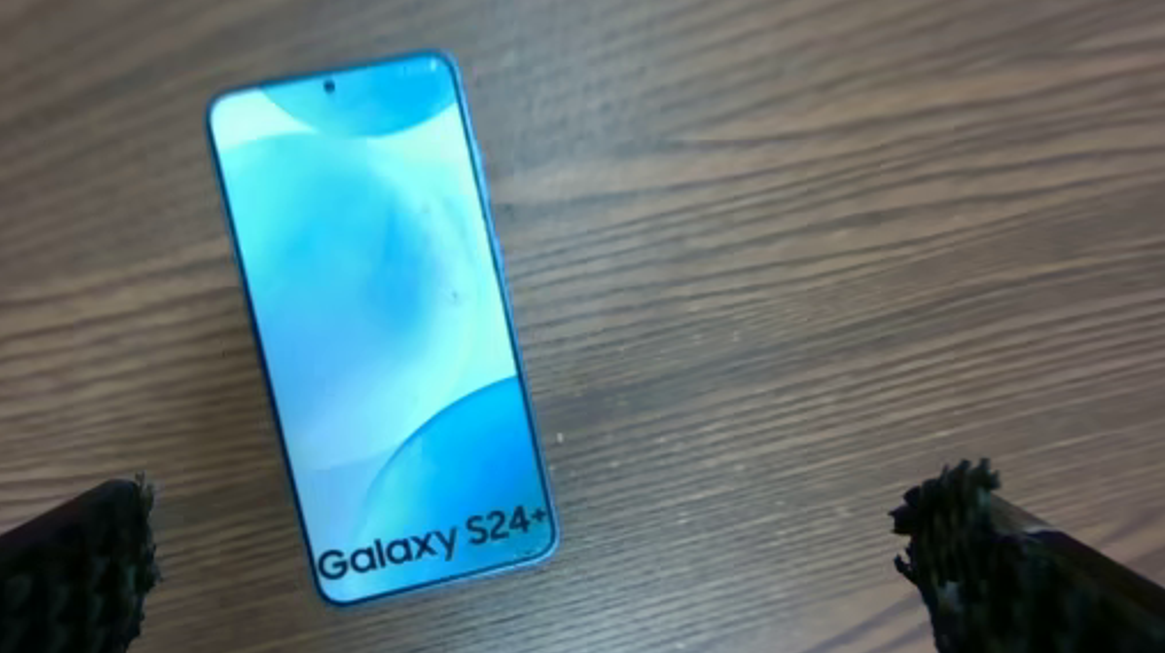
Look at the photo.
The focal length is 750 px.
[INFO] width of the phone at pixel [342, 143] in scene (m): 0.074
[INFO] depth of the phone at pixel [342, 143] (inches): 8.5
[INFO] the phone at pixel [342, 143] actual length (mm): 154
